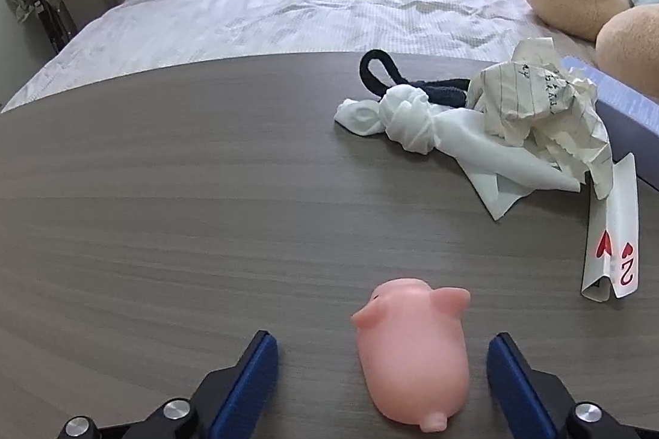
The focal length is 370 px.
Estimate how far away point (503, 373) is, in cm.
10.1
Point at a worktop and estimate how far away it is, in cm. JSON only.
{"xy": [142, 231], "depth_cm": 15.2}
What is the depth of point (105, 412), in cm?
10.3
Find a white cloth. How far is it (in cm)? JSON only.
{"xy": [443, 141], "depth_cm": 16.3}
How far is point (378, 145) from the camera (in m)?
0.184
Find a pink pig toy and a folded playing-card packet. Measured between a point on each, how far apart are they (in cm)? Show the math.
Pink pig toy: pixel (416, 357), depth ~ 9.9 cm
Folded playing-card packet: pixel (612, 248), depth ~ 12.9 cm
Difference in the image plane ~ 8.9 cm
Depth difference = 12.9 - 9.9 = 3.0 cm
Distance = sqrt(difference in the image plane**2 + depth difference**2) = sqrt(8.9**2 + 3.0**2) = 9.4 cm
